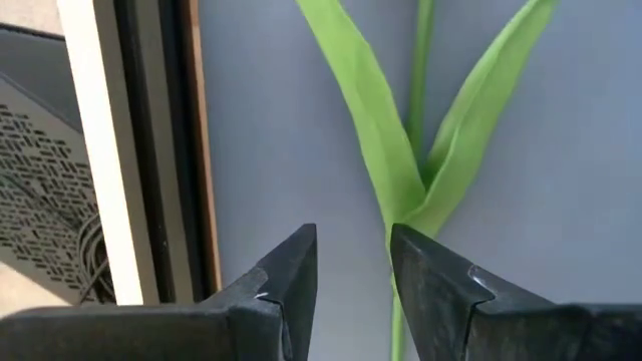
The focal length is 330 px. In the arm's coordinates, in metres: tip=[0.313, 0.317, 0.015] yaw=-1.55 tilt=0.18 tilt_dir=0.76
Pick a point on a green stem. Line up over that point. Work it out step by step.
Green stem: pixel (424, 18)
Spot straight below the gripper: (355, 227)
Gap right in the image ≈ 0.020 m
Gap up in the image ≈ 0.071 m
Image right, in the arm's axes = (cos(yaw), sin(yaw)) = (cos(-1.55), sin(-1.55)) = (0.021, -1.000)
Image up, in the arm's axes = (-sin(yaw), cos(yaw)) = (1.000, 0.021)
Move = gap right × image right + gap up × image up = 0.020 × (0.021, -1.000) + 0.071 × (1.000, 0.021) = (0.071, -0.019) m
Goal = tip + move = (0.313, 0.317) + (0.071, -0.019) = (0.384, 0.298) m
Length of the move = √(0.071² + (-0.019)²) = 0.073 m
Lined up before the move (within 0.02 m)? 0.073 ≥ 0.02, so no
